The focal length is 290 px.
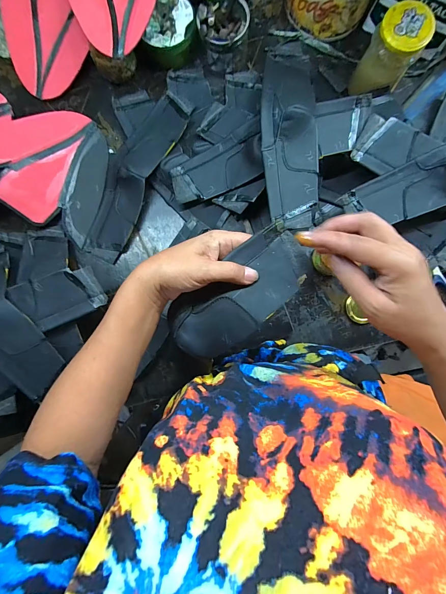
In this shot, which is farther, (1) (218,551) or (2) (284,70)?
(2) (284,70)

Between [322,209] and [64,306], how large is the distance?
47.7 centimetres

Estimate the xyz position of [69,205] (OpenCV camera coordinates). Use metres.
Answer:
(-0.285, -0.170, 0.535)

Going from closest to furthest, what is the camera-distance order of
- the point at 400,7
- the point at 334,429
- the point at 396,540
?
the point at 396,540 → the point at 334,429 → the point at 400,7

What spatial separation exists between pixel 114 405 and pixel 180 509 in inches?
6.15

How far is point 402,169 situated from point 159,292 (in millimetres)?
430

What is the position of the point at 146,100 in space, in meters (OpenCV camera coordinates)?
(-0.143, -0.367, 0.538)

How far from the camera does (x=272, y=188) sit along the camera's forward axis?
0.45 meters

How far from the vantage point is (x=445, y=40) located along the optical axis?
0.50 metres

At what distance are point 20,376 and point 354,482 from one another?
18.45 inches

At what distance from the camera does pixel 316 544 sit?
16.0 cm

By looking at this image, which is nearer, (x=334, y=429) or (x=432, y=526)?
(x=432, y=526)

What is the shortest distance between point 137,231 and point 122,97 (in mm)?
251

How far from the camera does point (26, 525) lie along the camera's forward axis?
0.683 feet

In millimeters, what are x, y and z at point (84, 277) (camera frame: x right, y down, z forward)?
(-223, -32, 464)

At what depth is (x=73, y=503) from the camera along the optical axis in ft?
0.80

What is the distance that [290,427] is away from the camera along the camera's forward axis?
0.770 ft

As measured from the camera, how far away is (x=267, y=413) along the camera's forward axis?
0.26 m

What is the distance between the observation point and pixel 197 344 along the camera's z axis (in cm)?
33.7

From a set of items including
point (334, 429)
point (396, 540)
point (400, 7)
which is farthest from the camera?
point (400, 7)

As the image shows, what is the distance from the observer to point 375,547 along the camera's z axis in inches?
6.01

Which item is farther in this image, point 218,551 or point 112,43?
point 112,43

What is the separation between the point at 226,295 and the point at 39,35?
61.7 cm
